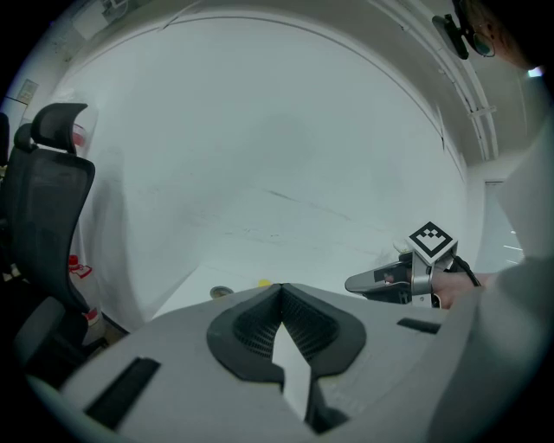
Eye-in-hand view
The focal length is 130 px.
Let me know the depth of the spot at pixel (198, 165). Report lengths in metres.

0.38 m, roughly.

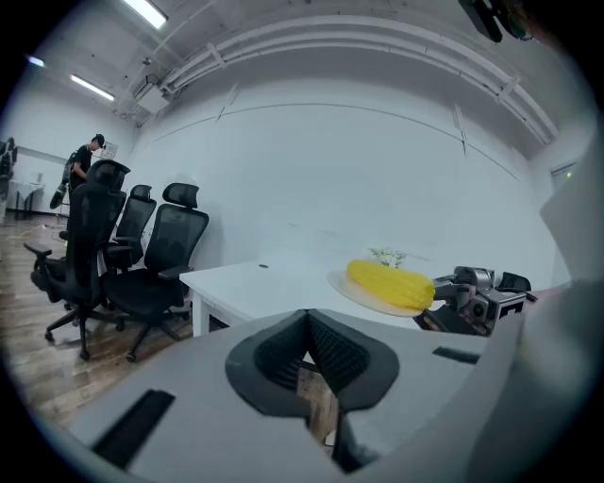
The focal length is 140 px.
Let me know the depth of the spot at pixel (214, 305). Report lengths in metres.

0.45 m, roughly.

